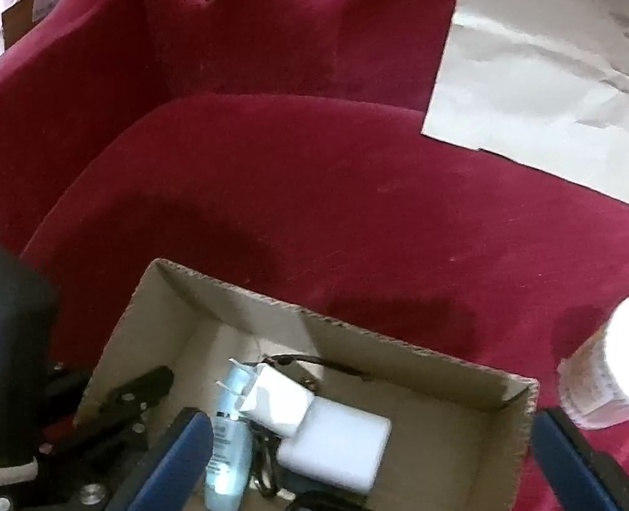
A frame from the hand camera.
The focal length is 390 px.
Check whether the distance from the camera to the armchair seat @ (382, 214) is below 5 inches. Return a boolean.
False
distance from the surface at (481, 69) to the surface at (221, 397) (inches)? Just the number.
13.5
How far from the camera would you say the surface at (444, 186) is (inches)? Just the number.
12.0
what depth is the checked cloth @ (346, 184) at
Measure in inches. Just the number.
No checked cloth in view
